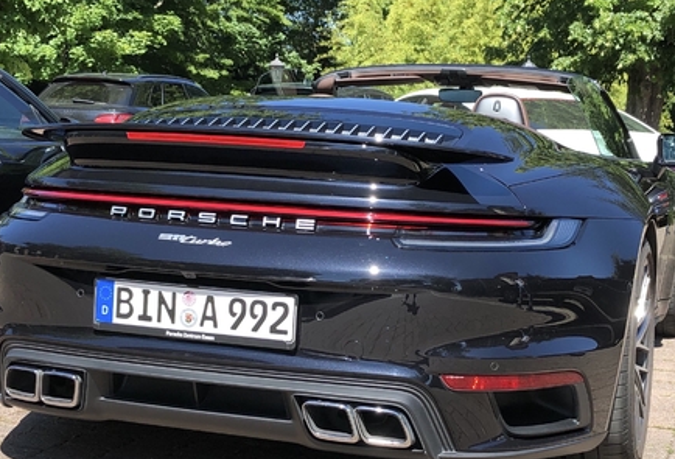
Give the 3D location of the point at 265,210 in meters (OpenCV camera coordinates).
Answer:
(-0.21, -0.05, 3.22)

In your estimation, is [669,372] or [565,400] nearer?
[565,400]

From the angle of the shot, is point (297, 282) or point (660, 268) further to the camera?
point (660, 268)

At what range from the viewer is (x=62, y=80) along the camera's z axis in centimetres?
1400

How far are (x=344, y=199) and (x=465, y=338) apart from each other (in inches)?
20.2

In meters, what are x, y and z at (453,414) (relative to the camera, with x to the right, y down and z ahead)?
(0.32, 0.52, 3.12)

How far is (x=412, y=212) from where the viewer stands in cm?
313

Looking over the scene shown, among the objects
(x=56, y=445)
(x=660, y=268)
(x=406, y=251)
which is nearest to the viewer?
(x=406, y=251)

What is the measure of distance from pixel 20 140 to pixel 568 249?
376cm

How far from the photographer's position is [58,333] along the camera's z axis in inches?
133

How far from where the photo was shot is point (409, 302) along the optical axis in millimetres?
3070

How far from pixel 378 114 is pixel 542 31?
23973 mm

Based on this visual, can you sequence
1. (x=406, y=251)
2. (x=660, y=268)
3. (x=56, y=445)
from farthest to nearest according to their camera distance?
(x=660, y=268)
(x=56, y=445)
(x=406, y=251)

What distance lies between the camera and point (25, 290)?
136 inches

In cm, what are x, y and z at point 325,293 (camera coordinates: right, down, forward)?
(-3, 18, 312)

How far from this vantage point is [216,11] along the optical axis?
3404 centimetres

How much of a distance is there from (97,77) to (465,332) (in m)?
11.5

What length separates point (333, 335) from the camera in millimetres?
3124

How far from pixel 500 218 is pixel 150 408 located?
45.9 inches

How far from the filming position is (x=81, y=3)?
1931cm

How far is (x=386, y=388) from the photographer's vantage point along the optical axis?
3086 mm

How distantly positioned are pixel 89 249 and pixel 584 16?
23913mm

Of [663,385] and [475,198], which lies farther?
[663,385]
